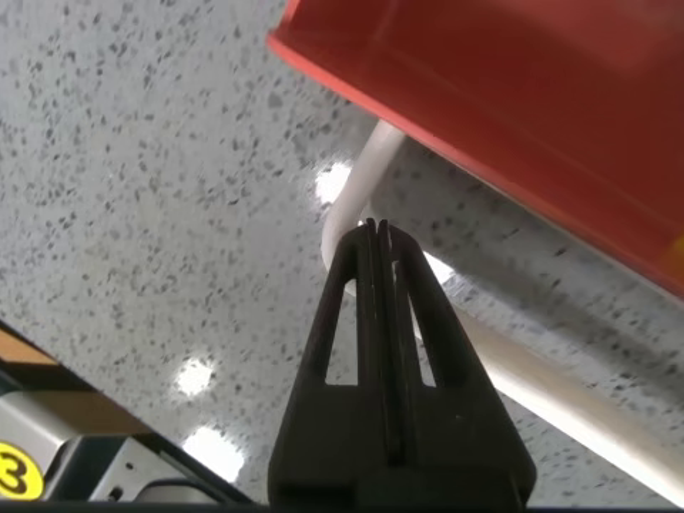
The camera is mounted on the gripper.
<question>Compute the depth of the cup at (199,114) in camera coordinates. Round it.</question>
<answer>Not found</answer>
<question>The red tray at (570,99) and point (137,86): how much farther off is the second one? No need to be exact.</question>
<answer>32 mm</answer>
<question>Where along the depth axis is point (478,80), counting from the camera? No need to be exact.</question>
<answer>132 mm</answer>
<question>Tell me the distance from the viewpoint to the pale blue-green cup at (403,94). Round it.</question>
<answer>Pale blue-green cup not found</answer>
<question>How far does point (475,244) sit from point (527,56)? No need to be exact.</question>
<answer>56 mm</answer>
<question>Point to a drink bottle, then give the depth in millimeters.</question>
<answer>Not in the image</answer>
